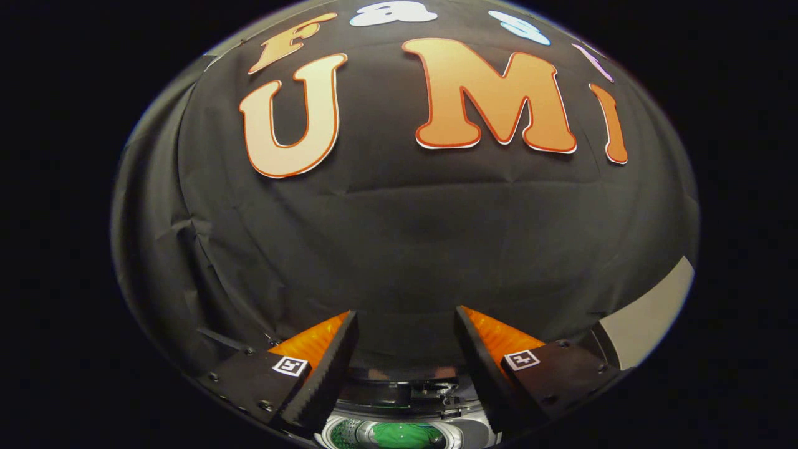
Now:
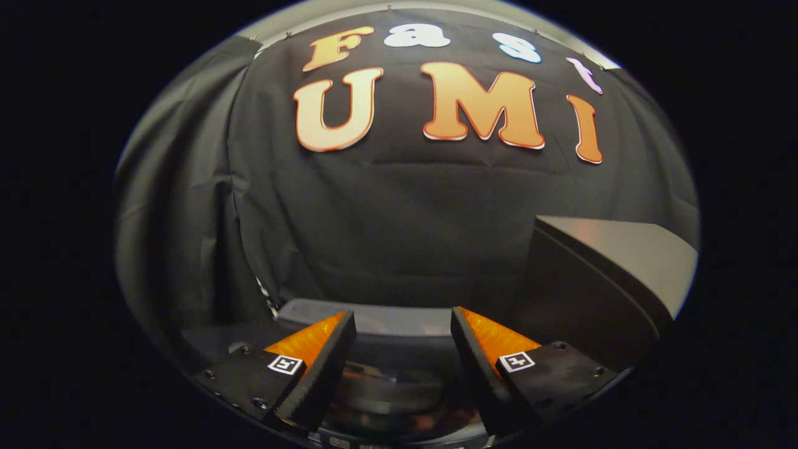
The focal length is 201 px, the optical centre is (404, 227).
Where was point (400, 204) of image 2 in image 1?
[394, 242]
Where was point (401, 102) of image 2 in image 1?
[379, 97]
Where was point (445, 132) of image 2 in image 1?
[448, 138]
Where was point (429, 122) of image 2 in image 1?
[424, 124]
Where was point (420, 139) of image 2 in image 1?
[412, 150]
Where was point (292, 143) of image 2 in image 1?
[248, 168]
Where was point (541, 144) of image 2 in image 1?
[573, 148]
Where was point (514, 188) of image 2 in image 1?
[541, 209]
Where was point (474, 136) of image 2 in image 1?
[490, 140]
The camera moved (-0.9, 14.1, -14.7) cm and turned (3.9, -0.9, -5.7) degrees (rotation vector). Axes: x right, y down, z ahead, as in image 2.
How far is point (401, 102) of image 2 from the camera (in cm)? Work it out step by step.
In image 1: (379, 97)
Lens distortion: too large to triangulate
Estimated depth ~ 47.3 cm
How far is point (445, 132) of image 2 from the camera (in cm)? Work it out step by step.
In image 1: (448, 138)
Lens distortion: too large to triangulate
Estimated depth ~ 48.8 cm
